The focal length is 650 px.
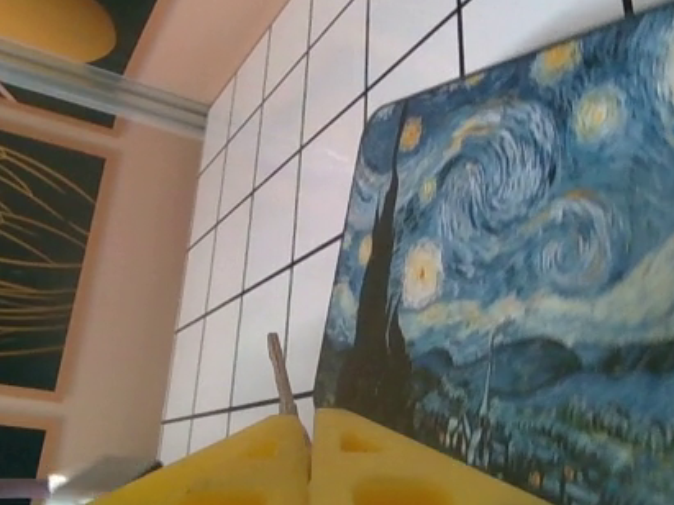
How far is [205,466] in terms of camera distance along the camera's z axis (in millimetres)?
75

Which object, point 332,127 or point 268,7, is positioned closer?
point 332,127

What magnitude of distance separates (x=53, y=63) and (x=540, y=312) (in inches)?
32.10

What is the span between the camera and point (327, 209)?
46.0 centimetres

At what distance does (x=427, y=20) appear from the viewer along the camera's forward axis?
39.3 centimetres

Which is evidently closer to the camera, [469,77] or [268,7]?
[469,77]

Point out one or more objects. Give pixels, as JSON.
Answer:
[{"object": "key", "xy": [282, 376]}]

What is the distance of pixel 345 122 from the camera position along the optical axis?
467 mm

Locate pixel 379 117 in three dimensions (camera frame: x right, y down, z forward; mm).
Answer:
(17, -55, 262)

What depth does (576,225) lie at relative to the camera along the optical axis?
16.1 cm

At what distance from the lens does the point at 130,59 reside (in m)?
0.812

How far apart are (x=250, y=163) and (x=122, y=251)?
274mm

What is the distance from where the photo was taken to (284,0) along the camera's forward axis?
0.656 m

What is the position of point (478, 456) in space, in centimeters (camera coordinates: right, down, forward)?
(3.7, 5.3, 17.6)

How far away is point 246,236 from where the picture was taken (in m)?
0.600

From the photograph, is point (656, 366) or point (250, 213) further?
point (250, 213)

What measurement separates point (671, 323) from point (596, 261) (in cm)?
2.4

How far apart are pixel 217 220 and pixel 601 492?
0.588m
